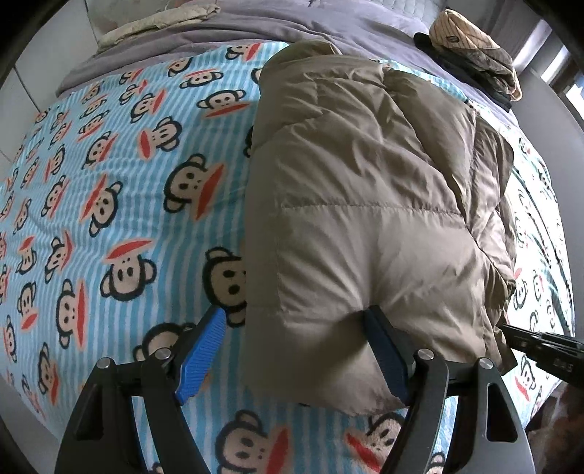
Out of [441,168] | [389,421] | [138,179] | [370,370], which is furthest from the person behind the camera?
[138,179]

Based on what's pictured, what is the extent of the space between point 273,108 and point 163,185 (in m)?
0.157

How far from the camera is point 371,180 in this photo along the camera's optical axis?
12.4cm

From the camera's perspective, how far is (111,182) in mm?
219

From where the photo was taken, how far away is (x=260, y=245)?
5.21 inches

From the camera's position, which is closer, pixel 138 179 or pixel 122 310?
pixel 122 310

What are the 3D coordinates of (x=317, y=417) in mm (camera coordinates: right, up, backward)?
(21, -154, -165)

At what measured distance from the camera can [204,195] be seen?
0.751ft

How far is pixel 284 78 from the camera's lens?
16.0 cm

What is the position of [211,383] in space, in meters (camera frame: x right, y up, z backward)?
(-0.074, -0.120, -0.167)

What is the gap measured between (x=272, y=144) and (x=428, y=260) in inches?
4.90

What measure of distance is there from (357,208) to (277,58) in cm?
21.2

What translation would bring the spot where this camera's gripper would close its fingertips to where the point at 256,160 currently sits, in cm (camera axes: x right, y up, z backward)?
(-2.7, 10.0, -2.4)

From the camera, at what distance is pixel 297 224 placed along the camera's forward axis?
12.3 cm

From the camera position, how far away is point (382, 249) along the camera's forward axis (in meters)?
0.112

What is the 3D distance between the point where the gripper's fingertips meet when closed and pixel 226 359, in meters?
0.099

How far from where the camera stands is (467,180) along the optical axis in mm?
126

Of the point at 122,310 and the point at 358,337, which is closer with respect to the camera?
the point at 358,337

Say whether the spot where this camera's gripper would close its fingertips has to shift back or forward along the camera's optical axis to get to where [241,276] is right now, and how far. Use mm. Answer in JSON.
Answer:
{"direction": "forward", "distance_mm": 74}

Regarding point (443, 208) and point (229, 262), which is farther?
point (229, 262)

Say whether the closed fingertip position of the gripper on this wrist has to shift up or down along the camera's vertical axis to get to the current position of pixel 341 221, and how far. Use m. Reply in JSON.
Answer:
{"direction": "up", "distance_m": 0.050}

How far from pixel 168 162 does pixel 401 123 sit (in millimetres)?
256

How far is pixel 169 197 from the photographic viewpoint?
0.223m

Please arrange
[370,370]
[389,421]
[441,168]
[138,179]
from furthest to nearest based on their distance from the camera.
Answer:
[138,179]
[389,421]
[441,168]
[370,370]

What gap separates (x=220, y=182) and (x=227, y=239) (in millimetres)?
68

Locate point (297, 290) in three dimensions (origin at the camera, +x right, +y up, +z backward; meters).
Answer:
(0.001, -0.020, -0.113)
